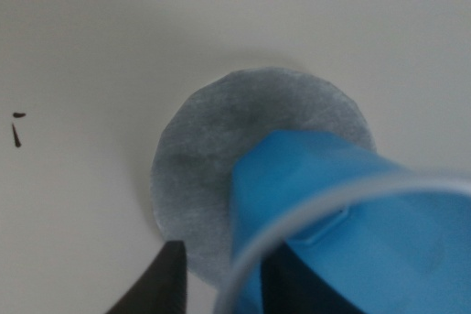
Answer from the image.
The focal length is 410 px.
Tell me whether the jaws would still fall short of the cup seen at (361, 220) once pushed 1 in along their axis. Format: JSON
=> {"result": true}
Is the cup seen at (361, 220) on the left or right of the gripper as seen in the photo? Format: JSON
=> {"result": "right"}
